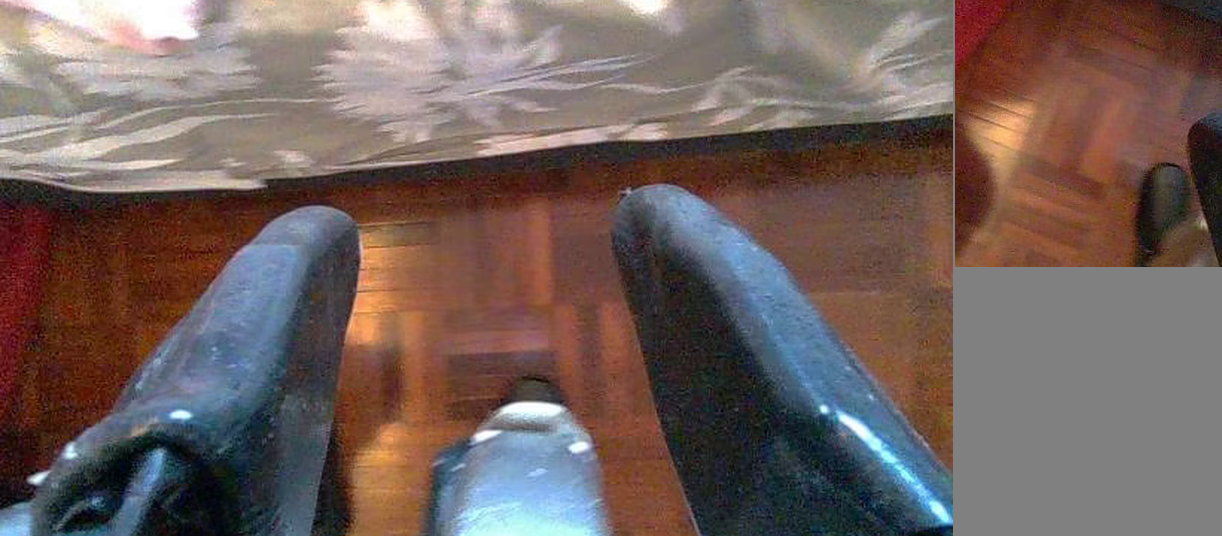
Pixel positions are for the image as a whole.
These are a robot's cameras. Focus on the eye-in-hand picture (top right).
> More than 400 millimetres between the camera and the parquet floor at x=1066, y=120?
yes
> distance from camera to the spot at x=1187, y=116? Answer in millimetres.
676 millimetres
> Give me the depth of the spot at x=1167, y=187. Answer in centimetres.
64.3 centimetres
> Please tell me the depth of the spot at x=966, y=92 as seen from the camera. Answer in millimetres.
647 millimetres
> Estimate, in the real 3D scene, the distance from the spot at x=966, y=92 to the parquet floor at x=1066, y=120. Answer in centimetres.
14.9 centimetres
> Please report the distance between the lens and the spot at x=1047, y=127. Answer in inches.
26.0 inches
